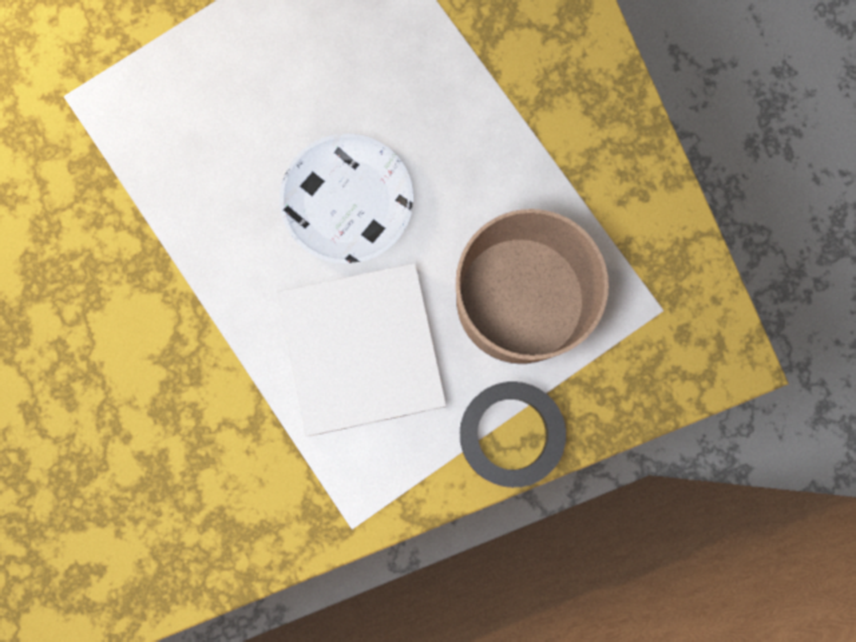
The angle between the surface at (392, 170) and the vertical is 62 deg.
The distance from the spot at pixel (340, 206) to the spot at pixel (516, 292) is 221 mm.
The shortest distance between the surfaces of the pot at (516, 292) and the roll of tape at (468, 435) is 20 mm.
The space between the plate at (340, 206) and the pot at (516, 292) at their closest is 78 mm.
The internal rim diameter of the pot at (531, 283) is 146 mm.
